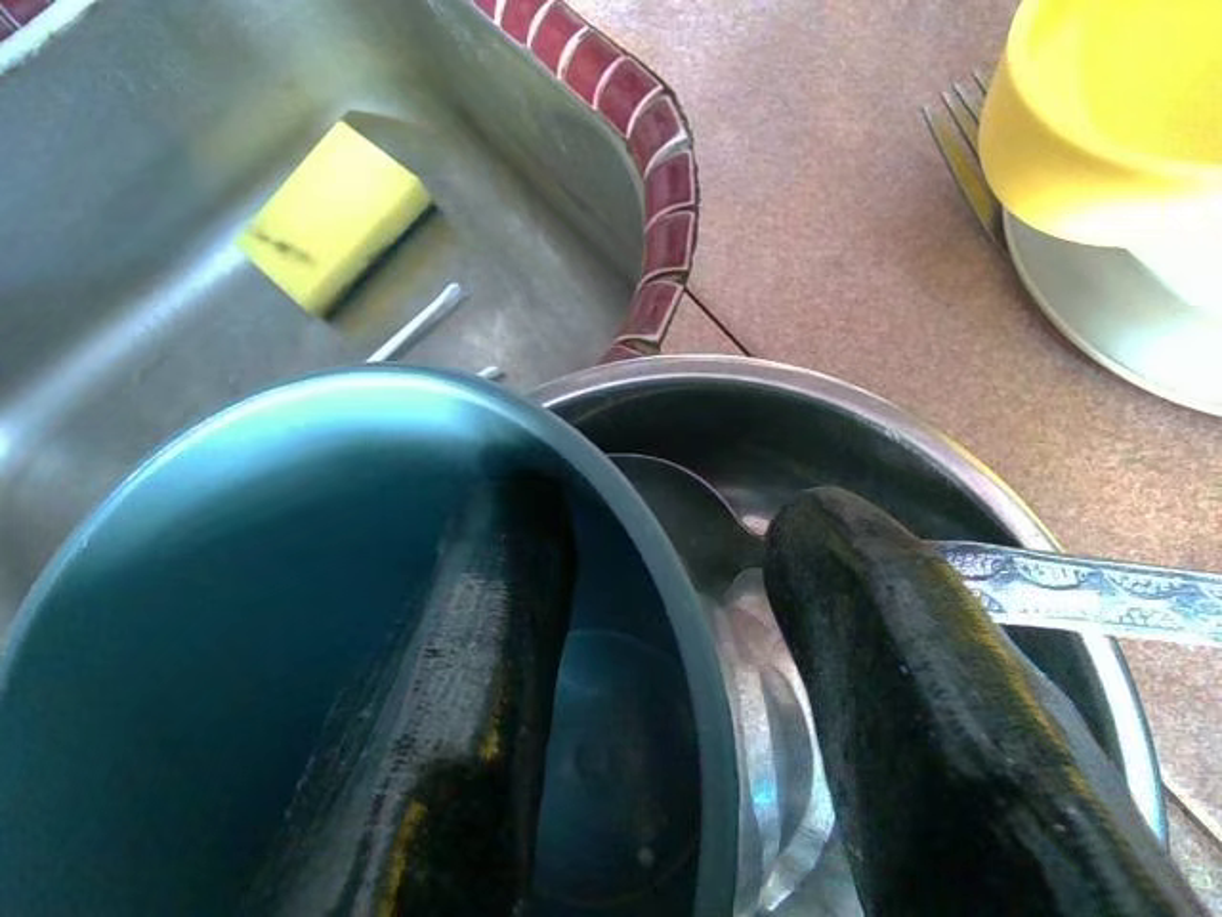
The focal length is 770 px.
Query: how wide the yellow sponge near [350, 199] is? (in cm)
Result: approximately 9.0 cm
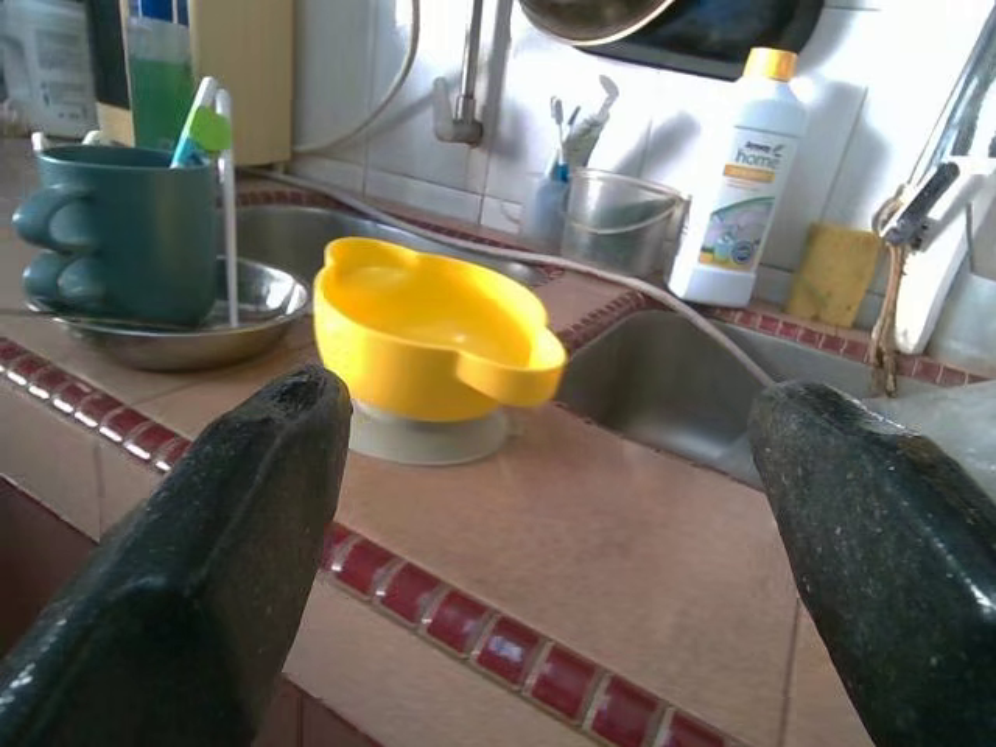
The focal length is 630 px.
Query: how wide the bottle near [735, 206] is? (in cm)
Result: approximately 6.6 cm
